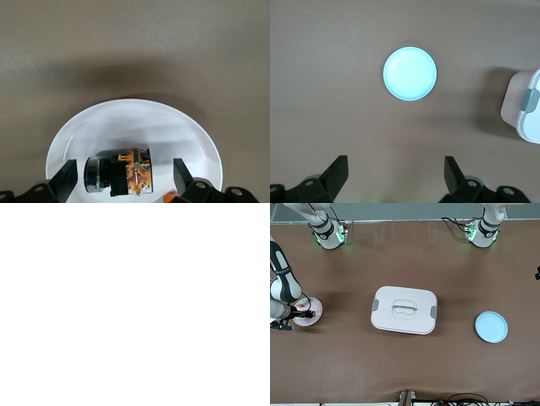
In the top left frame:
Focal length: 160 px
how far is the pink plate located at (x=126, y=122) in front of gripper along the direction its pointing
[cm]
1.4 cm
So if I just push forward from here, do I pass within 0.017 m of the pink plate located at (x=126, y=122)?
No
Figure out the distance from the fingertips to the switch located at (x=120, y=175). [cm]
1.4 cm
